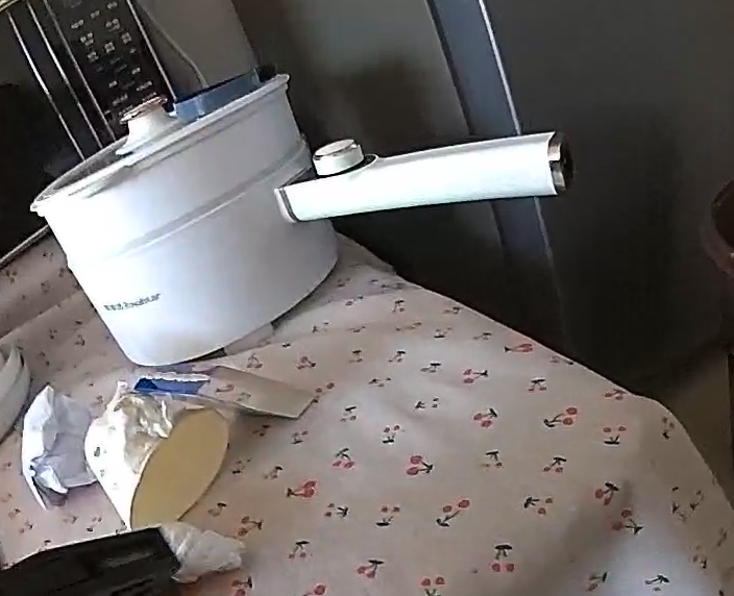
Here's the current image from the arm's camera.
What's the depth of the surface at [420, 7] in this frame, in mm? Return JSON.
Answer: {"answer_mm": 490}
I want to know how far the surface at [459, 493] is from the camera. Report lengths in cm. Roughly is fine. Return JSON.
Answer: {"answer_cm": 29}
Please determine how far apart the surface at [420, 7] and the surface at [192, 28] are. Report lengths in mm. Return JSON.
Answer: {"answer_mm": 540}
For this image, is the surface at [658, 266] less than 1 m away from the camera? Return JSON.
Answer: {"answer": true}
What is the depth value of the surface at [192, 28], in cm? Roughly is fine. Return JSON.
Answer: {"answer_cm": 90}
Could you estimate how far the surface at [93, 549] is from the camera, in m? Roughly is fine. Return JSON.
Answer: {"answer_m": 0.20}
